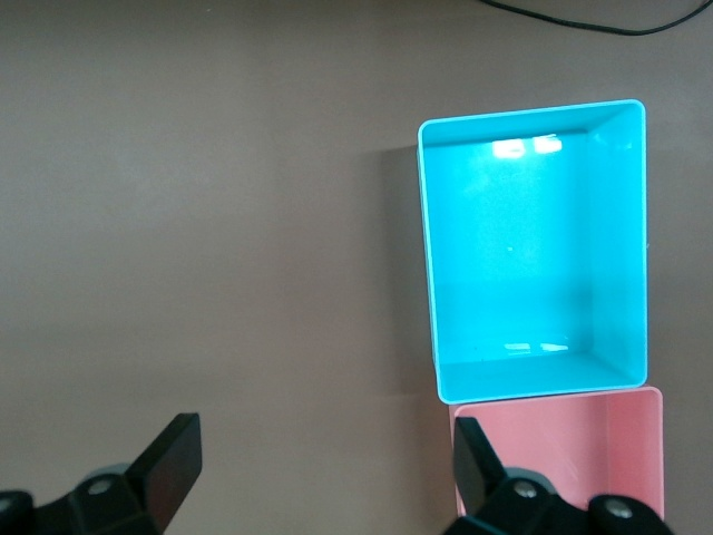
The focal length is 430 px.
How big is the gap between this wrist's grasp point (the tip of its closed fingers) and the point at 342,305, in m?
0.421

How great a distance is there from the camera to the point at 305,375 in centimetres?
59.6

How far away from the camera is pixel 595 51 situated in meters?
0.540

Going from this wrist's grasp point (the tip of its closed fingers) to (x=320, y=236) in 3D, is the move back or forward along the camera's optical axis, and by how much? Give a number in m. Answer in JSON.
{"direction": "forward", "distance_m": 0.410}

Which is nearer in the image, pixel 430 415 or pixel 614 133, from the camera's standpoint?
pixel 614 133

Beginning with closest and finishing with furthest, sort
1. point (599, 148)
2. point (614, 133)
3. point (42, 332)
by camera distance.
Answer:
point (614, 133) < point (599, 148) < point (42, 332)

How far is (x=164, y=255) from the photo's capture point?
580 millimetres

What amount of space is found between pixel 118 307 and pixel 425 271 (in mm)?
422

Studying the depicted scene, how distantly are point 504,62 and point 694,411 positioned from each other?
54.0 centimetres

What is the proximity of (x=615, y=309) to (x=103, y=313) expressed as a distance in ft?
2.207

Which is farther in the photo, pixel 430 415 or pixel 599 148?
pixel 430 415

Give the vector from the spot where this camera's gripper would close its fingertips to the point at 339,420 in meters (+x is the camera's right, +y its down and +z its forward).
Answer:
(-0.017, 0.152, 0.439)

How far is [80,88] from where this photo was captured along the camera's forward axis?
1.828ft

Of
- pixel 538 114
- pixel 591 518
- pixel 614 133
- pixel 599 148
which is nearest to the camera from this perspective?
pixel 591 518

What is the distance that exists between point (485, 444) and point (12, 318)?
69.6 centimetres

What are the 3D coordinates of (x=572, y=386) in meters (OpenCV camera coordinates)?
(0.247, 0.136, 0.497)

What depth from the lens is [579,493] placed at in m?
0.608

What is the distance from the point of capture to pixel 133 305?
588mm

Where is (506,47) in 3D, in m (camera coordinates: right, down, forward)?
(0.186, -0.281, 0.541)

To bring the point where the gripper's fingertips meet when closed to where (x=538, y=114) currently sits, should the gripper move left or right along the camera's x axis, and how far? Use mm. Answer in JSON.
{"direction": "right", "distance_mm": 203}

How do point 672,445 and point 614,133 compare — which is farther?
point 672,445

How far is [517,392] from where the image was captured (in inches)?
19.51

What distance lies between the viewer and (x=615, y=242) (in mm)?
518

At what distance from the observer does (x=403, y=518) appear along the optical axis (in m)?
0.618

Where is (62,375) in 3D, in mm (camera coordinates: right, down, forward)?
(-416, 148, 600)

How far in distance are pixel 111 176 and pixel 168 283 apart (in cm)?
16.0
